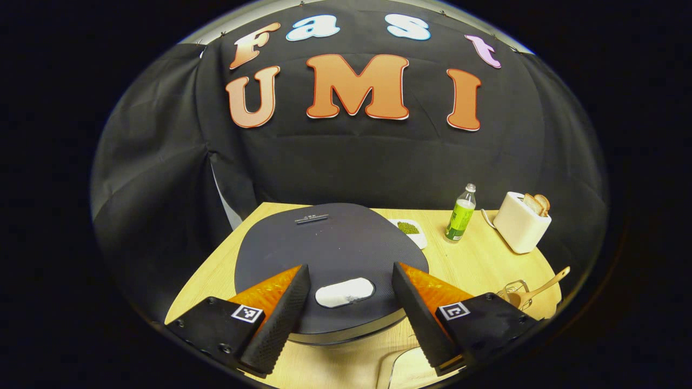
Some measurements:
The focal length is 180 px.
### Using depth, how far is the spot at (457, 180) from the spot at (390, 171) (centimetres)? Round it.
27cm or so.

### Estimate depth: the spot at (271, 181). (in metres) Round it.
The depth is 0.79m.

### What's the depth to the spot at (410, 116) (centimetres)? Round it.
That's 50cm.

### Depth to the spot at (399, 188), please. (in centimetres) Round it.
Its depth is about 65cm.

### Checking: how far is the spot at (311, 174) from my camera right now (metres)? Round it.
About 0.71m.

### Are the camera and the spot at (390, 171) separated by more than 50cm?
Yes

